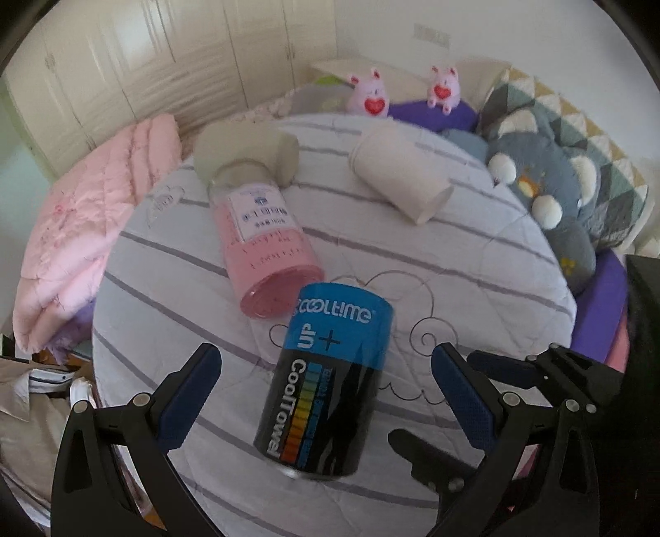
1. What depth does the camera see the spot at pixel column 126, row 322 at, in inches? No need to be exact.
8 inches.
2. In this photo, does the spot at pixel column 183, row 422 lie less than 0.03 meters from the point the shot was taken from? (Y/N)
N.
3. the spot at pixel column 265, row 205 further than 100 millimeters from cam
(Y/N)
Y.
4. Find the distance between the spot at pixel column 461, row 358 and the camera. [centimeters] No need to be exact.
9 centimeters.
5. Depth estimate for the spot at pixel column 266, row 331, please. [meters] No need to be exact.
0.19 meters.
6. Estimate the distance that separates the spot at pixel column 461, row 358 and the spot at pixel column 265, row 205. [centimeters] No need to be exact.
16 centimeters.
